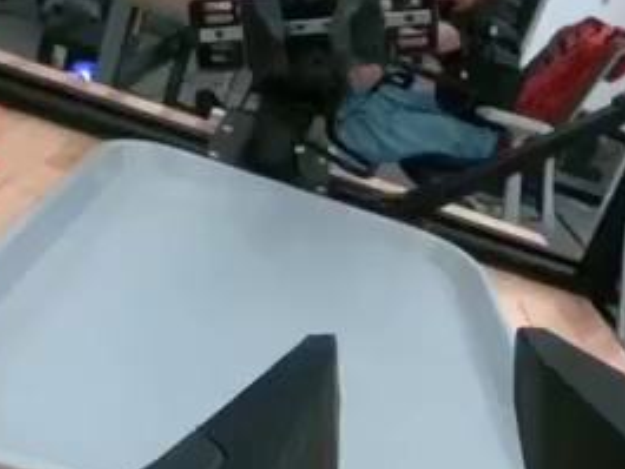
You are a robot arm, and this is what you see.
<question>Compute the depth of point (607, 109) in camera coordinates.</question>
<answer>74.7 cm</answer>
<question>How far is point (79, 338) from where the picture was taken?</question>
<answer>42.1 cm</answer>
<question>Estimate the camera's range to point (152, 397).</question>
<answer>39.3 cm</answer>
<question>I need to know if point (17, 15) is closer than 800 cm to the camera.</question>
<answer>yes</answer>
